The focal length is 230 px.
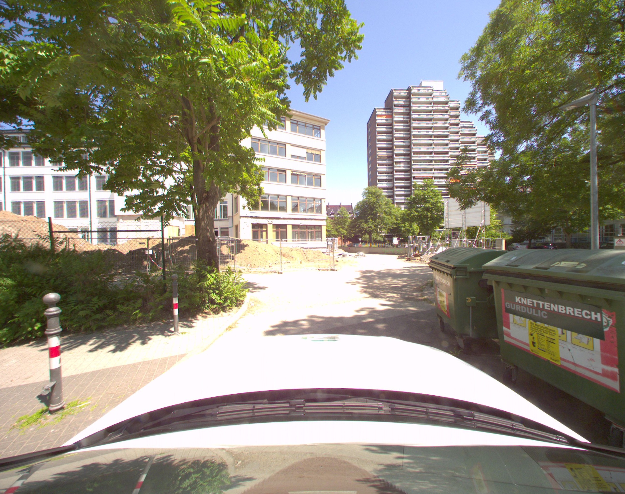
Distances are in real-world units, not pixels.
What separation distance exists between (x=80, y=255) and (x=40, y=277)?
3.41 ft

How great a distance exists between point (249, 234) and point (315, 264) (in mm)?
15613

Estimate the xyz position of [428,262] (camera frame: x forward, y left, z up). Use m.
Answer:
(4.21, -2.01, -0.30)

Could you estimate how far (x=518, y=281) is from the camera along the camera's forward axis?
2.24 meters

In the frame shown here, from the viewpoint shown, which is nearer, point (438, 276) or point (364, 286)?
point (438, 276)

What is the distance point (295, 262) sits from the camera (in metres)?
21.0

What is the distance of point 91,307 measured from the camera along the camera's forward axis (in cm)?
458

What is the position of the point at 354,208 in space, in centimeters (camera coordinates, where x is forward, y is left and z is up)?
(4588, -741, 729)

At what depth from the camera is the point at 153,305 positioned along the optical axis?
525 cm

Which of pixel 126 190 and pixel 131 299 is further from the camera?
pixel 126 190

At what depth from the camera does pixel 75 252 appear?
16.7 ft

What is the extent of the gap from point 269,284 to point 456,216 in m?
25.9

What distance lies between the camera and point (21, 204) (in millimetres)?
36709

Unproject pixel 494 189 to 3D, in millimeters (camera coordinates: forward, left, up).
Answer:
(8863, -6749, 2085)

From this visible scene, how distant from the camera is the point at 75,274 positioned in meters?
4.59

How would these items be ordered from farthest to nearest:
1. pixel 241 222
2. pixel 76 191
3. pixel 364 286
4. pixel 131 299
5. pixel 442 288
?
pixel 76 191 > pixel 241 222 > pixel 364 286 > pixel 131 299 > pixel 442 288

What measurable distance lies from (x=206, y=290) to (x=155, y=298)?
1.04m

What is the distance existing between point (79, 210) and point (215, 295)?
47.5m

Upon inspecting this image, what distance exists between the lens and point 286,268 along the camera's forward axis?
1570 cm

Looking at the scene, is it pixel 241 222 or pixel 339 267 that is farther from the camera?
pixel 241 222

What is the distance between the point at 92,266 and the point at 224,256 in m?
13.1

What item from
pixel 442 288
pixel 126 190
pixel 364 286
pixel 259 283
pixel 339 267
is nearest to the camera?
pixel 442 288

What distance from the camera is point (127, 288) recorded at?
5.12 metres
